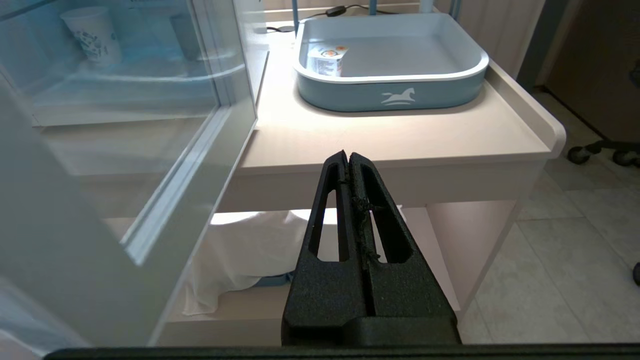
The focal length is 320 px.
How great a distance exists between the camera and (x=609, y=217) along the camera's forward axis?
4.773 ft

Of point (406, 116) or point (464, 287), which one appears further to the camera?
point (464, 287)

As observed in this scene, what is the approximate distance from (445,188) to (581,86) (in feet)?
7.110

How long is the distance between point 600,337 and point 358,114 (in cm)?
126.3

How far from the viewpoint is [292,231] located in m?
0.727

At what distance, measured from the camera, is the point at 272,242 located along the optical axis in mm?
749

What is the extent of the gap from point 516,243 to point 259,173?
133.2cm

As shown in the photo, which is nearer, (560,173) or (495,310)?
(495,310)

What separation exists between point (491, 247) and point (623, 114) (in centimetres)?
181.9

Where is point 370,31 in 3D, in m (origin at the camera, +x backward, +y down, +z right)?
(-0.774, -0.360, 0.123)

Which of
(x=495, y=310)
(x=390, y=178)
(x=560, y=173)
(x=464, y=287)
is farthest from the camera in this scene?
(x=560, y=173)

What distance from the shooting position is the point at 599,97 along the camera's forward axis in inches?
74.04

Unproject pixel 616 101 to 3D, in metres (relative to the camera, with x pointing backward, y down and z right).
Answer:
(-1.782, -0.446, 1.658)

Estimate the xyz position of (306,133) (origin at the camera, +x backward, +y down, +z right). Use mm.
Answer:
(-507, -75, -20)

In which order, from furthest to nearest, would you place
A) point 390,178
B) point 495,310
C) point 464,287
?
point 495,310, point 464,287, point 390,178

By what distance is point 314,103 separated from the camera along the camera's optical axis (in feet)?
1.864

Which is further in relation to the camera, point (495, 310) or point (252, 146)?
point (495, 310)

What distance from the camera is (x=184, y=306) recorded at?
0.825 metres

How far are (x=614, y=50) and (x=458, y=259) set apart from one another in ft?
6.073

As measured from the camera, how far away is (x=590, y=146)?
1663 mm

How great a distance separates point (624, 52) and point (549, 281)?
1376mm

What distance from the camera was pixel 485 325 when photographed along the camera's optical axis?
1.156m

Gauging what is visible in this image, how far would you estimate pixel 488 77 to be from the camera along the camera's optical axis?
0.588m
